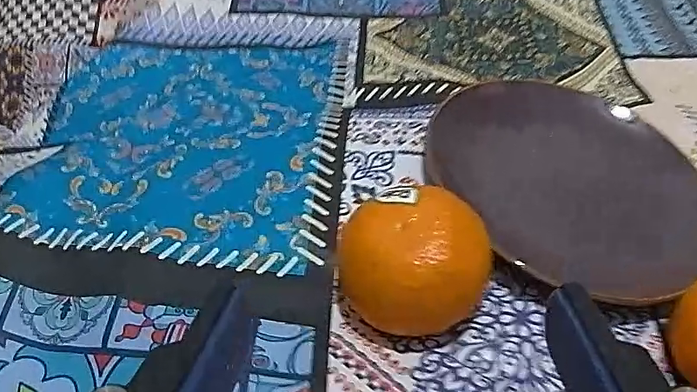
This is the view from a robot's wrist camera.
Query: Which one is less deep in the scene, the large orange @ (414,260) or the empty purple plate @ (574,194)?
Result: large orange
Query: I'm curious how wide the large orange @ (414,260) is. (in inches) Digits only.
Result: 2.6
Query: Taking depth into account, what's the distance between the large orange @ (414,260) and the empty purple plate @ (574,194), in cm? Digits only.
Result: 14.4
